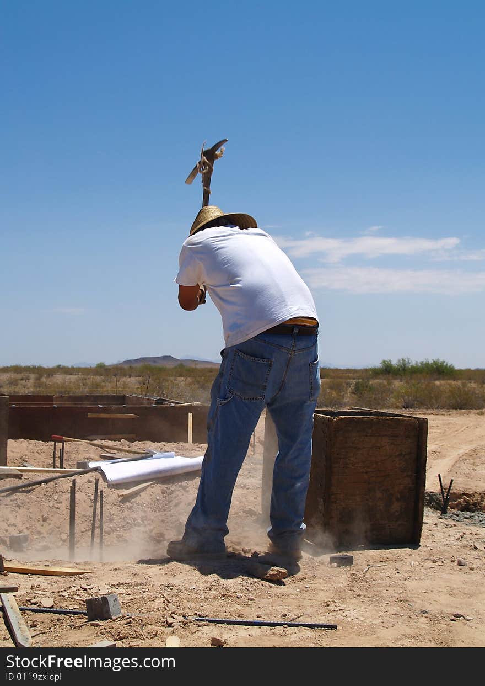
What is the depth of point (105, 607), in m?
2.502
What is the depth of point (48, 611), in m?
2.574
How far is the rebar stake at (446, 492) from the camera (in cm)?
573.4
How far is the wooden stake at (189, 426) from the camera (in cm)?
829.7
